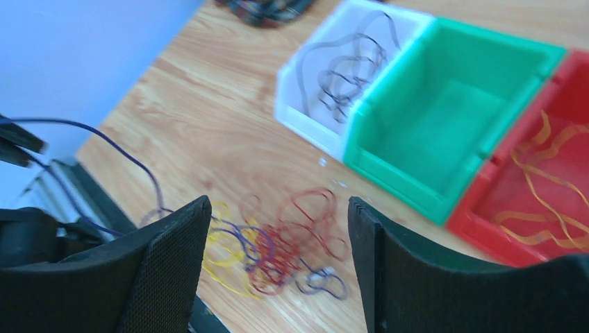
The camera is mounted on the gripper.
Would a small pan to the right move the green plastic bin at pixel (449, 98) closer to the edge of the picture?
no
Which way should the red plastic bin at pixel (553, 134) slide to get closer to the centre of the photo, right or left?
left
